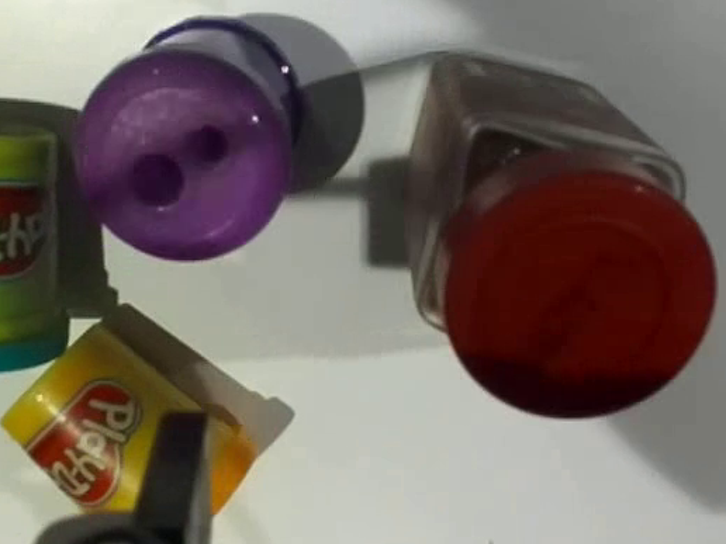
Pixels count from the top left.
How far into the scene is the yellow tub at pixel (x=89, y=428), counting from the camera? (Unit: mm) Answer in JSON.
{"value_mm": 256}
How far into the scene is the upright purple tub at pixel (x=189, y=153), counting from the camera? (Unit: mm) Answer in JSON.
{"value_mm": 211}
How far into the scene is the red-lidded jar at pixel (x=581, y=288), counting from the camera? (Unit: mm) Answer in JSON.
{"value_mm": 164}
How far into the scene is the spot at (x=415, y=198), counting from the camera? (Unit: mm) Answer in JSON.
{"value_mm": 241}
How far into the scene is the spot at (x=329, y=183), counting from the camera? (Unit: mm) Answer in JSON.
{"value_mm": 274}
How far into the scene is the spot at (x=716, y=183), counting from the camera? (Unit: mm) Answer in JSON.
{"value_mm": 278}
